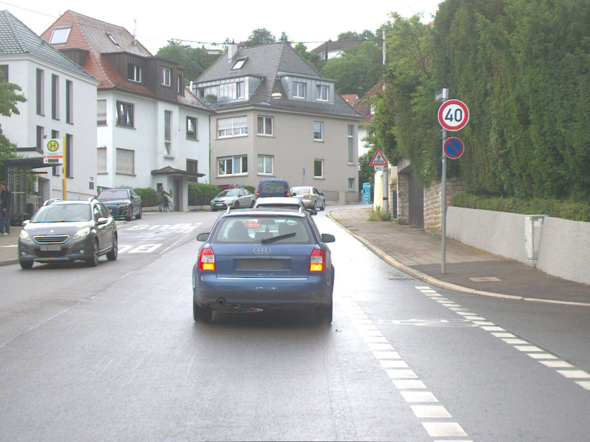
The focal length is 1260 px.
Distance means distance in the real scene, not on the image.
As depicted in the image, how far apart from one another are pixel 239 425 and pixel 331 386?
1.94 metres

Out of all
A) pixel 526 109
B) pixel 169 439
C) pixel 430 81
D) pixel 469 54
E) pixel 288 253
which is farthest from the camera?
pixel 430 81

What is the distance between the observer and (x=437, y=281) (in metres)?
23.6

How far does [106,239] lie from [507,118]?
383 inches

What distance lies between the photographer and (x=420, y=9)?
40758 millimetres

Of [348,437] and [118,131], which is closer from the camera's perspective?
[348,437]

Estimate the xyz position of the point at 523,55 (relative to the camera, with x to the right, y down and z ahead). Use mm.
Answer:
(4818, -3488, 26693)

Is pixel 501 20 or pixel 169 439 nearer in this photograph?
pixel 169 439

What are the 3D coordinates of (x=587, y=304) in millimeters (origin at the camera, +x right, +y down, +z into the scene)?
(4574, 1296, 19808)

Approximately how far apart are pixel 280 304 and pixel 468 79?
2086 cm

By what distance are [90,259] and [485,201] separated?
11.7 metres

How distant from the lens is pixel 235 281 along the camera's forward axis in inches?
571

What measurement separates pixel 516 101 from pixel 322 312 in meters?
15.1

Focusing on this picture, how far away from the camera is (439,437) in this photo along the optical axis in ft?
27.2

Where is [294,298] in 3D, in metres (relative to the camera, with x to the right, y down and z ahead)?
(0.00, 0.88, 14.44)

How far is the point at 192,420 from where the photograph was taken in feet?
29.4

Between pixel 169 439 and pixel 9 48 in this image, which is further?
pixel 9 48

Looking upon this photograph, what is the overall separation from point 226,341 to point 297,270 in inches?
44.8

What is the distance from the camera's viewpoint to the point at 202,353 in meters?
12.7

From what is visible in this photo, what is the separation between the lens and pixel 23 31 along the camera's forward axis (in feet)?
214

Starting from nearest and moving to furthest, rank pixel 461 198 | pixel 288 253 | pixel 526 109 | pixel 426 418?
pixel 426 418
pixel 288 253
pixel 526 109
pixel 461 198

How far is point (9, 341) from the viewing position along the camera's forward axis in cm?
1383

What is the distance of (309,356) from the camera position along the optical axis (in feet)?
41.7
